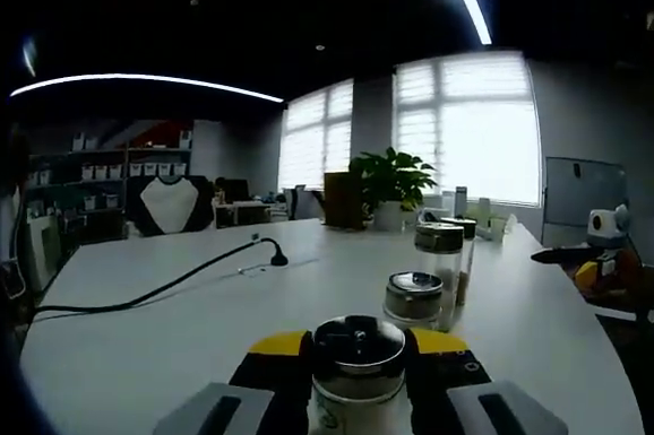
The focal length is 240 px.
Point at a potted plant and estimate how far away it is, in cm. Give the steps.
Pixel: (394, 179)
Edges: (362, 198), (430, 174)
Size in the image = √((430 - 362)² + (198 - 174)²) = 72 px
Actual size ≈ 31.8 cm
Depth = focal length · actual size / size in the image = 240 · 31.8 / 72 = 106.0 cm
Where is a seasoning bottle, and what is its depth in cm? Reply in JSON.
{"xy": [439, 241], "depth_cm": 23.0}
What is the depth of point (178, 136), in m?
3.257
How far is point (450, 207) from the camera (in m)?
1.809
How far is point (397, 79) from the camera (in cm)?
253.0
